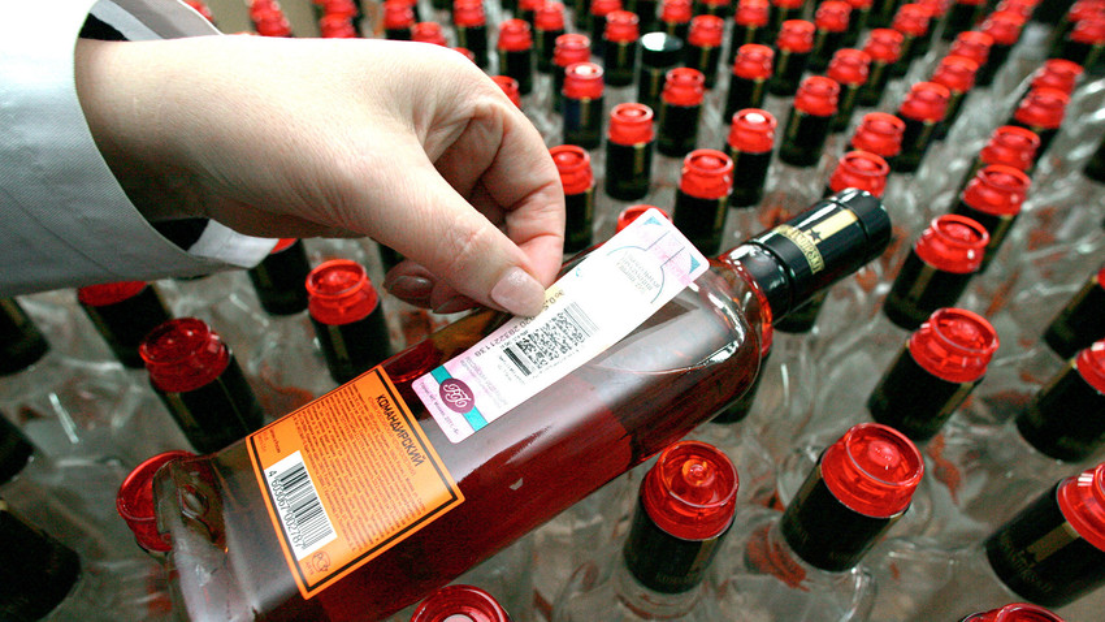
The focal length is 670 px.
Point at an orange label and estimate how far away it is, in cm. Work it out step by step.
Pixel: (347, 479)
Edges: (287, 562), (404, 404)
Span in pixels = √((404 − 287)² + (562 − 404)²) = 197 px
Actual span ≈ 5.4 cm
Distance = focal length × actual span ÷ span in pixels = 670 × 5.4 ÷ 197 = 18.4 cm
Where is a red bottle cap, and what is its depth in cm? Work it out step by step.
Pixel: (872, 470)
Edges: (822, 458), (919, 480)
Span in pixels = √((919 − 822)² + (480 − 458)²) = 99 px
Actual span ≈ 3.0 cm
Distance = focal length × actual span ÷ span in pixels = 670 × 3.0 ÷ 99 = 20.3 cm
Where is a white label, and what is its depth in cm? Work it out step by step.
Pixel: (564, 327)
Edges: (434, 418), (687, 241)
Span in pixels = √((687 − 434)² + (418 − 241)²) = 309 px
Actual span ≈ 9.2 cm
Distance = focal length × actual span ÷ span in pixels = 670 × 9.2 ÷ 309 = 19.9 cm
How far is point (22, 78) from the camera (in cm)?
19.8
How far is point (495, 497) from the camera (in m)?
0.195
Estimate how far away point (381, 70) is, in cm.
21.5
